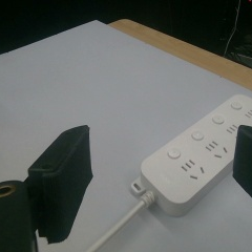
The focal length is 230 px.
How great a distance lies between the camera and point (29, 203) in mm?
67

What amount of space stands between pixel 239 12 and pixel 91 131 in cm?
203.6

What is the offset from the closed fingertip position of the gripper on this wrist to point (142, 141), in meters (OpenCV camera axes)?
(0.009, 0.015, 0.209)

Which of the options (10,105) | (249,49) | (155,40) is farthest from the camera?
(249,49)

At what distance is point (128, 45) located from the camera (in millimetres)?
517

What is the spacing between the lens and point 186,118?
34.7 cm

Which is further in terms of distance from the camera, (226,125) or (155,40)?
(155,40)

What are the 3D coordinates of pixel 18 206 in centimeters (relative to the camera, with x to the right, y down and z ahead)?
(-2.7, 2.0, 5.9)

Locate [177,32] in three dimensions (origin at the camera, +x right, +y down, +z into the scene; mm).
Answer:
(394, -711, 1704)

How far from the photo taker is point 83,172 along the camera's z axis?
90mm

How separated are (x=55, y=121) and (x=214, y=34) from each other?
6.091 feet

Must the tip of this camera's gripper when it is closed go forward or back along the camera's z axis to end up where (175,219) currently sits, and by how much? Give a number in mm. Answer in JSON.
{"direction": "forward", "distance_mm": 131}

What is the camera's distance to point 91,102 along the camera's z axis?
0.387 metres

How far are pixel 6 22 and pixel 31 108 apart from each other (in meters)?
0.407

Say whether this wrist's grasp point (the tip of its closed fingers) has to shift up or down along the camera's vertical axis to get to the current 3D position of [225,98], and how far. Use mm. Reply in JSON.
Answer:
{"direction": "up", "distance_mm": 53}

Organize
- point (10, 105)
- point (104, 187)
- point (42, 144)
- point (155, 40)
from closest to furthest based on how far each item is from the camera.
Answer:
point (104, 187) < point (42, 144) < point (10, 105) < point (155, 40)

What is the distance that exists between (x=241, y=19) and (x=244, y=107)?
1.973 metres

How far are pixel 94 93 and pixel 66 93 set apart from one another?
50 mm

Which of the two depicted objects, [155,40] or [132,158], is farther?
[155,40]

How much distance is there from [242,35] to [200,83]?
1.922m

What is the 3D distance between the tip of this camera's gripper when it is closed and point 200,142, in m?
0.179

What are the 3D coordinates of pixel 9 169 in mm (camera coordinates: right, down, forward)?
(-149, 56, 301)

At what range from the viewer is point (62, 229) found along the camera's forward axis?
0.241 ft

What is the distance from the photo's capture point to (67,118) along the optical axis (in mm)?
363

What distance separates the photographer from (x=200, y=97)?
0.378m

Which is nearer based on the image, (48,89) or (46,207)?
(46,207)

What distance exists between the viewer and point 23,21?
676mm
